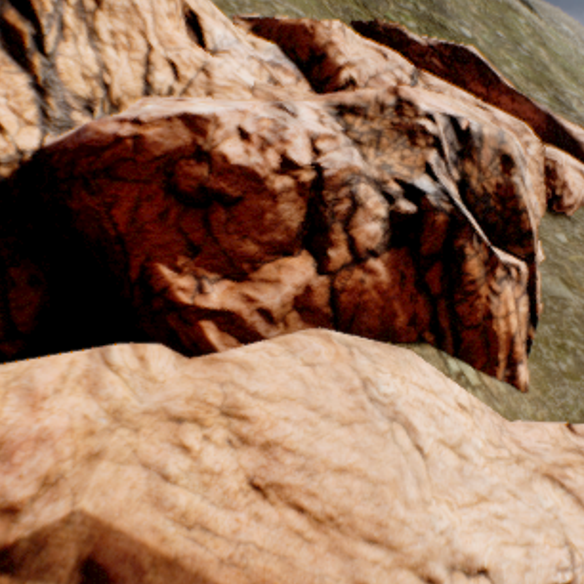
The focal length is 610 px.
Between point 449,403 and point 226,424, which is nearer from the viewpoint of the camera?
point 226,424

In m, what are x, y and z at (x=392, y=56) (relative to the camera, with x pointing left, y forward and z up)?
(-4.73, 27.49, 11.06)

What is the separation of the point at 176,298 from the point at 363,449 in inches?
208

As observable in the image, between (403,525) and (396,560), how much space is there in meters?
0.67

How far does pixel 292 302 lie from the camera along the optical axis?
14.6 m

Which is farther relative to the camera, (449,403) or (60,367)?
(449,403)

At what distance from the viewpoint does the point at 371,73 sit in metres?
26.6

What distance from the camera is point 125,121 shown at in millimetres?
13979

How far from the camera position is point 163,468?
433 inches

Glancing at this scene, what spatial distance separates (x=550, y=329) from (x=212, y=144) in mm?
15099

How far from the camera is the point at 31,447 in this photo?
36.4ft

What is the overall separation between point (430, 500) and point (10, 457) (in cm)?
724

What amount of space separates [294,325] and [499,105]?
25.7 m

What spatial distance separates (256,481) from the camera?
36.8 feet

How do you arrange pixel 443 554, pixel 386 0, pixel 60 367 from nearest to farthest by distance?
pixel 443 554 → pixel 60 367 → pixel 386 0

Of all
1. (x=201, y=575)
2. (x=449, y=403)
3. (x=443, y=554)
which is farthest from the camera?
(x=449, y=403)

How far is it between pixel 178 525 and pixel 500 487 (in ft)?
21.4

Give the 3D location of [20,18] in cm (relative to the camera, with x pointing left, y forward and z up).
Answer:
(638, 1599, 671)

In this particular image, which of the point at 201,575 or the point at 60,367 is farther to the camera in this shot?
the point at 60,367

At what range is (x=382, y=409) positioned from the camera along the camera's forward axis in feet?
42.0

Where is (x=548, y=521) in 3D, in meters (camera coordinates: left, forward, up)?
(-5.27, 12.05, -4.70)

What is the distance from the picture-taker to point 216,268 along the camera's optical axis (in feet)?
48.0

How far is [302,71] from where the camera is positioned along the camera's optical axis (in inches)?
1004
